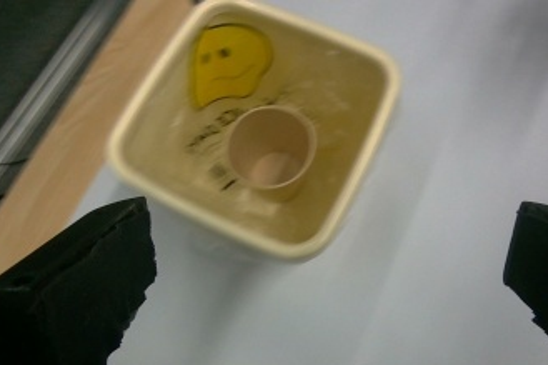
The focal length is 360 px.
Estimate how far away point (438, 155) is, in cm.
37.7
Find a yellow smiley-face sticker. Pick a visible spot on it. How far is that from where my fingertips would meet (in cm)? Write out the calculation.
Where the fingertips would meet: pixel (325, 224), depth ≈ 11.4 cm
Yellow smiley-face sticker: pixel (232, 55), depth ≈ 29.0 cm
Forward = object depth - fingertip depth = 29.0 - 11.4 = 17.6 cm
Right of the fingertips ≈ -6.0 cm
Down from the fingertips ≈ -12.4 cm
Distance = √(forward² + right² + down²) = √(17.6² + (-6.0)² + (-12.4)²) = 22.3 cm
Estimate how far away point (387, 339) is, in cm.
33.6
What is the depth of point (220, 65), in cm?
29.6
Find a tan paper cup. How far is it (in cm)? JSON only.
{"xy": [272, 142], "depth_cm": 35.5}
